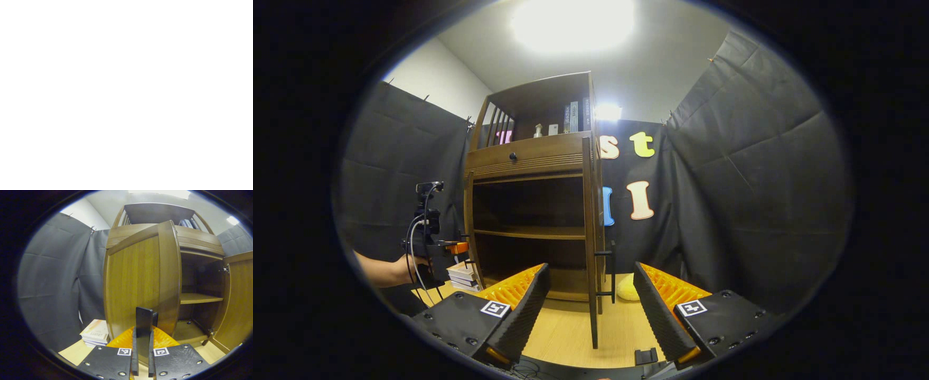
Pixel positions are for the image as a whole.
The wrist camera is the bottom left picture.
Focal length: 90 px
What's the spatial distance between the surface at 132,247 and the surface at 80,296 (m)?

0.727 meters

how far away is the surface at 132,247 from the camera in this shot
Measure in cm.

18.5 centimeters

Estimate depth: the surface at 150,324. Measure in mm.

99 millimeters

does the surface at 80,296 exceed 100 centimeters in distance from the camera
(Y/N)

N

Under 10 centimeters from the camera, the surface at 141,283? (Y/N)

N

